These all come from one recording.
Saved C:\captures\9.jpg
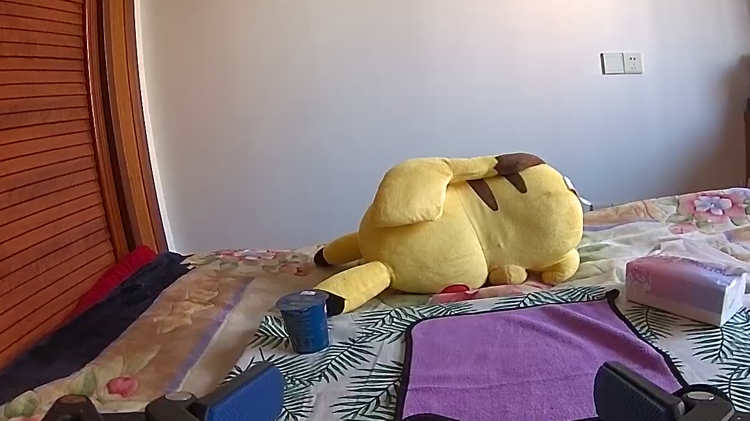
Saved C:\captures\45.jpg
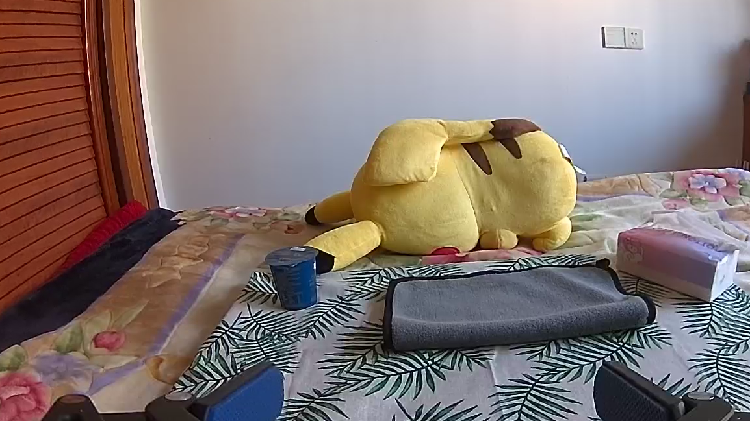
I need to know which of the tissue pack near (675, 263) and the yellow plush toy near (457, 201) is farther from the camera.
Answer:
the yellow plush toy
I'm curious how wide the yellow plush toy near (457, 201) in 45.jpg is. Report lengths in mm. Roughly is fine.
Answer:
roughly 219 mm
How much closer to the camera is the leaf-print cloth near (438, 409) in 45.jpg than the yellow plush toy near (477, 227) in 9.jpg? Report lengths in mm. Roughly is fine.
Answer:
392 mm
